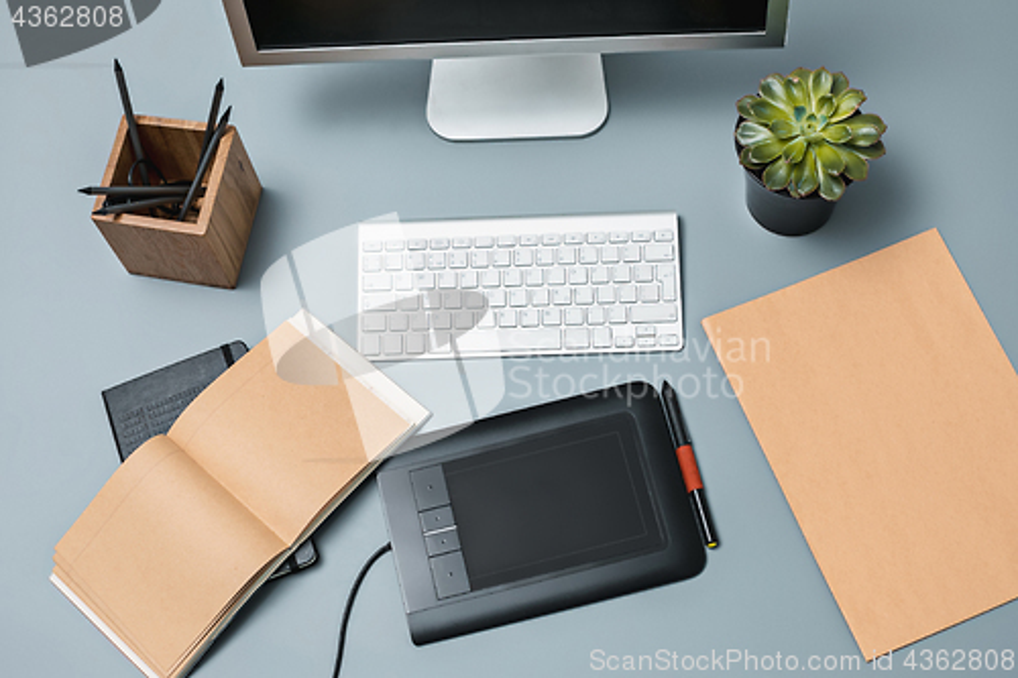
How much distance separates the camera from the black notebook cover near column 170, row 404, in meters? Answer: 1.015 m.
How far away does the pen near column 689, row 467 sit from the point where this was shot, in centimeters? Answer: 98.4 cm.
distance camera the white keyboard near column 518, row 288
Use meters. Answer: 1.038 m.
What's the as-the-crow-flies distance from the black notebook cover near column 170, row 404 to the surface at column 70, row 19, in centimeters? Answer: 42.8 cm.
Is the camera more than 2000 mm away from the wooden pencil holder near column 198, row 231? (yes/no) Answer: No.
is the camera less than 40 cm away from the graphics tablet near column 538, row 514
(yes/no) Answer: No.
